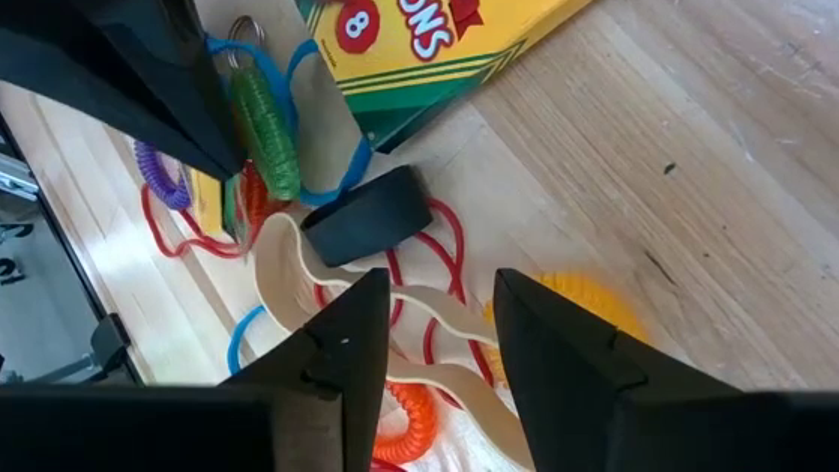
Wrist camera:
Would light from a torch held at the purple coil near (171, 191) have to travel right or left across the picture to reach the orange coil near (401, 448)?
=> right
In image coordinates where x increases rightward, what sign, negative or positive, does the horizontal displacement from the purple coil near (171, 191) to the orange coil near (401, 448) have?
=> positive
